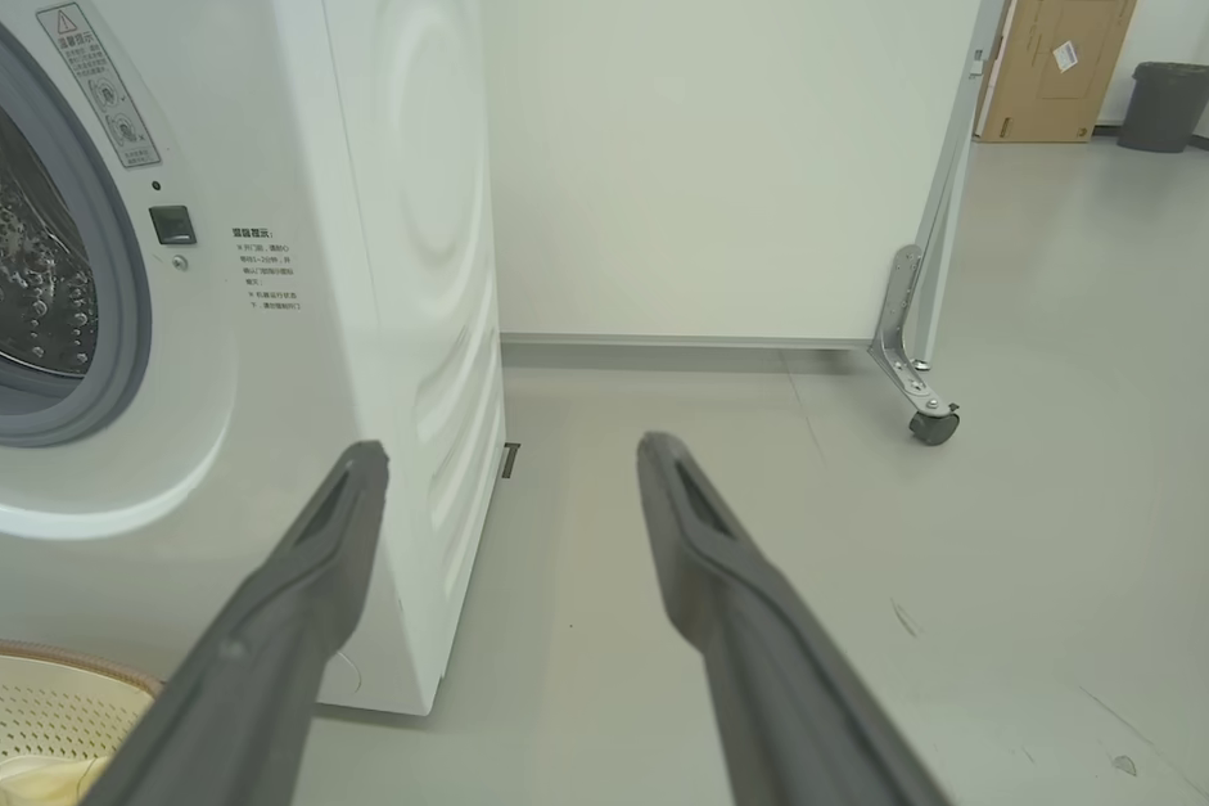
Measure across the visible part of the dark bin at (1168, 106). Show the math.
Actual size: about 23.7 cm
Edges: (1132, 97), (1201, 114)
Size in pixels = sqrt((1201 - 1132)^2 + (114 - 97)^2) = 71 px
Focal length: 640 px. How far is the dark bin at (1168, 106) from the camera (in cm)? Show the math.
Depth = focal length * actual size / size in pixels = 640 * 23.7 / 71 = 213.6 cm
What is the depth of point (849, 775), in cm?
6.1
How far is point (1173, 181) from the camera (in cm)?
185.4
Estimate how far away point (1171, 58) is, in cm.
229.5
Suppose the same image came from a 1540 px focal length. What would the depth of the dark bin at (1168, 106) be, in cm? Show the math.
Depth = focal length * actual size / size in pixels = 1540 * 23.7 / 71 = 514.1 cm
